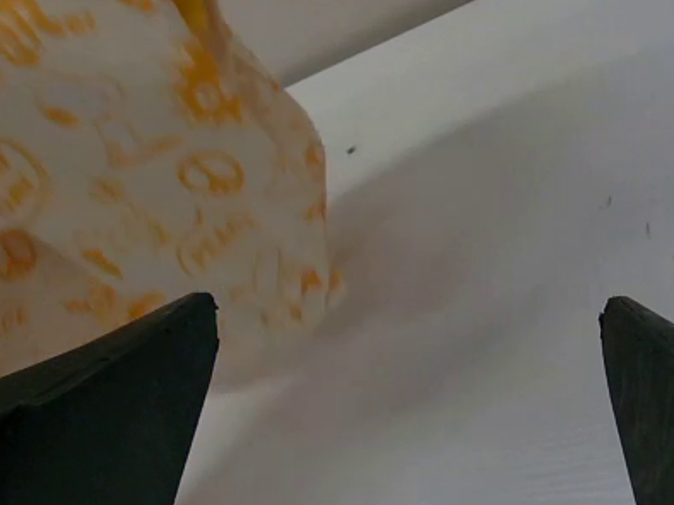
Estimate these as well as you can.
If I'm looking through this camera, how far away is the spot at pixel column 589, row 55?
Answer:
20.8 inches.
checking depth order, the spot at pixel column 531, row 475 or the spot at pixel column 548, row 132 nearer the camera?
Answer:
The spot at pixel column 531, row 475.
Determine whether the spot at pixel column 570, row 65 is located at a distance greater than 12 inches from the camera.
Answer:
Yes.
